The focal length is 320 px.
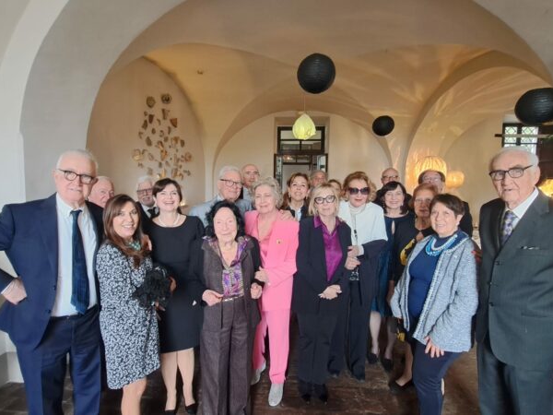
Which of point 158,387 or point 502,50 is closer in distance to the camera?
point 158,387

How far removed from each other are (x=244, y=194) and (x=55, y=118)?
2.37 metres

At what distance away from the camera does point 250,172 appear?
3.55 m

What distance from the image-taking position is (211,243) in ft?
6.86

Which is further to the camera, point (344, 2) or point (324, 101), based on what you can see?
point (324, 101)

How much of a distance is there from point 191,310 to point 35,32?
8.40 ft

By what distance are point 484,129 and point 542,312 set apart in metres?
11.5

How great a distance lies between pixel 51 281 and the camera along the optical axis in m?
1.74

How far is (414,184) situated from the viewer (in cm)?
818

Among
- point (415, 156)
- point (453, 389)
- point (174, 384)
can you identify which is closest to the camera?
point (174, 384)

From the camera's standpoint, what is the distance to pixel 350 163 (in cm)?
1051

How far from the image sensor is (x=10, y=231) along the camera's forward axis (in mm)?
1748

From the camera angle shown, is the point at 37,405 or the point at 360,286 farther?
the point at 360,286

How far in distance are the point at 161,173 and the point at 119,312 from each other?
4.85 metres

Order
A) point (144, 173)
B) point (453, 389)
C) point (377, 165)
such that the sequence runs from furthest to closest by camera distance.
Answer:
point (377, 165) > point (144, 173) > point (453, 389)

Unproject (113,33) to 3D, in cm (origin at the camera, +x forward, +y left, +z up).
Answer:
(298, 152, 163)

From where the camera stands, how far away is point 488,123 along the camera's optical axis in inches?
431

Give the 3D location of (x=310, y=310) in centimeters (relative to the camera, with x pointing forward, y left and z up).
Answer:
(246, -26, -80)

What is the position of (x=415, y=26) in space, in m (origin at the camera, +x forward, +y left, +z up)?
(4.15, -1.81, 2.36)

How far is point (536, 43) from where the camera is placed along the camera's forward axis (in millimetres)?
2776

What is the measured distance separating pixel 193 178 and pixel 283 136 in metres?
4.03

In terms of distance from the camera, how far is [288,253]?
7.92 ft

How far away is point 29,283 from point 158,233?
73 centimetres
